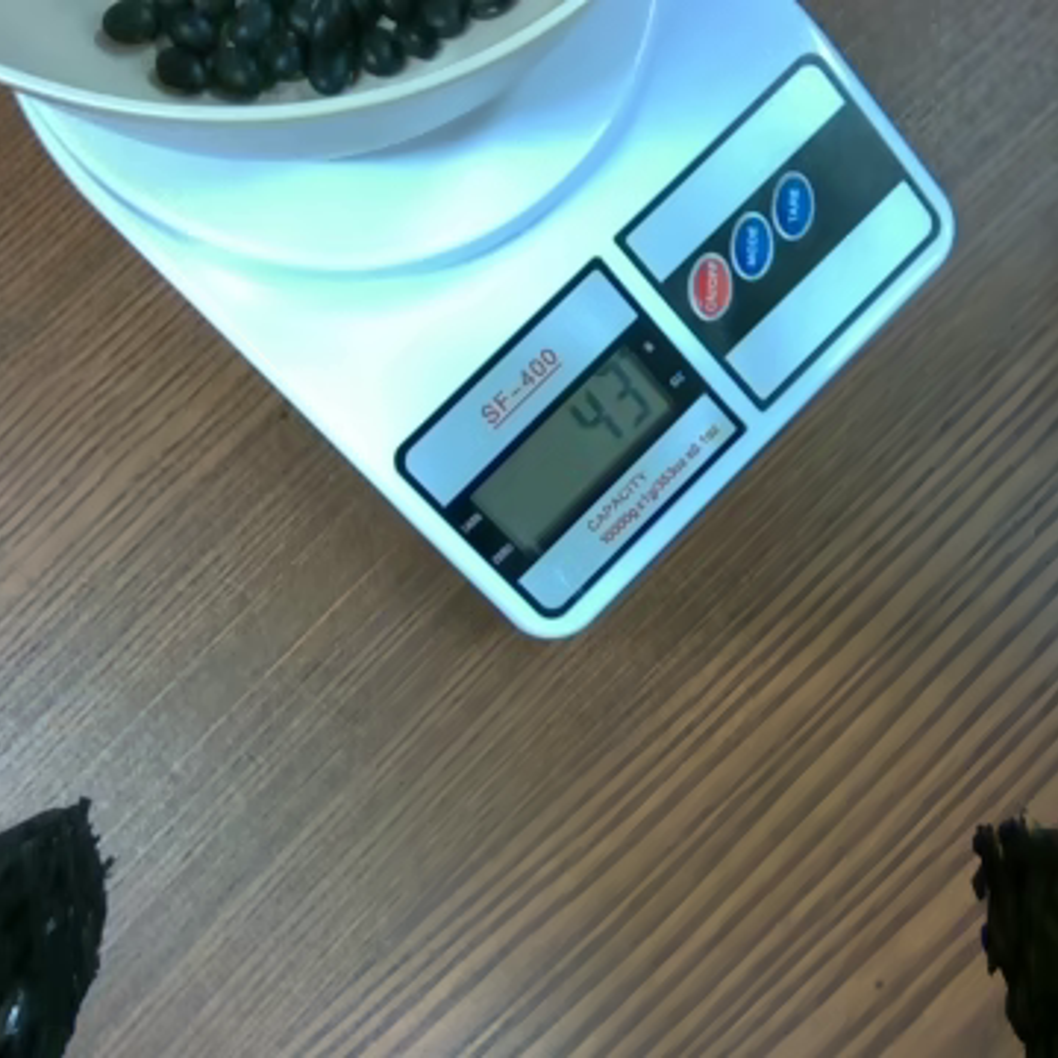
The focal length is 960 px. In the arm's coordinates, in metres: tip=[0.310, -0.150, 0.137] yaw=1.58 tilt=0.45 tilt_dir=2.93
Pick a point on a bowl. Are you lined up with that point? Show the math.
Bowl: at (292, 127)
Where the gripper would land: (501, 651)
Offset right in the picture ~ -0.035 m
Offset up in the picture ~ 0.091 m
Picture right, in the arm's axes = (cos(yaw), sin(yaw)) = (cos(1.58), sin(1.58)) = (-0.009, 1.000)
Picture up, in the arm's axes = (-sin(yaw), cos(yaw)) = (-1.000, -0.009)
Move = offset right * picture right + offset up * picture up = -0.035 * (-0.009, 1.000) + 0.091 * (-1.000, -0.009) = (-0.091, -0.036) m
Target = tip + move = (0.310, -0.150) + (-0.091, -0.036) = (0.219, -0.186) m
Distance to move = sqrt((-0.091)**2 + (-0.036)**2) = 0.098 m
Lined up (within 0.02 m)? 0.098 >= 0.02, so no
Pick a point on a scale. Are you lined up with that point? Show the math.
Scale: at (548, 298)
Where the gripper would land: (501, 651)
Offset right in the picture ~ 0.009 m
Offset up in the picture ~ 0.085 m
Picture right, in the arm's axes = (cos(yaw), sin(yaw)) = (cos(1.58), sin(1.58)) = (-0.009, 1.000)
Picture up, in the arm's axes = (-sin(yaw), cos(yaw)) = (-1.000, -0.009)
Move = offset right * picture right + offset up * picture up = 0.009 * (-0.009, 1.000) + 0.085 * (-1.000, -0.009) = (-0.085, 0.008) m
Target = tip + move = (0.310, -0.150) + (-0.085, 0.008) = (0.225, -0.142) m
Distance to move = sqrt((-0.085)**2 + 0.008**2) = 0.085 m
Lined up (within 0.02 m)? 0.085 >= 0.02, so no
